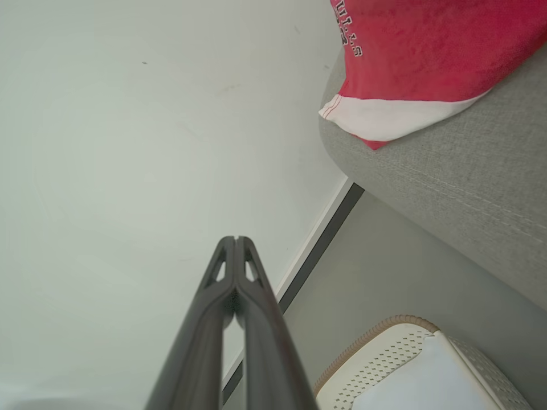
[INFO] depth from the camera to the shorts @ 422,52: 19.4 centimeters
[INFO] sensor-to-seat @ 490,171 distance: 17.5 centimeters
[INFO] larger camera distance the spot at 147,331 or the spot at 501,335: the spot at 147,331
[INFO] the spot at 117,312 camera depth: 70.2 centimeters
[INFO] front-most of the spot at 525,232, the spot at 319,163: the spot at 525,232
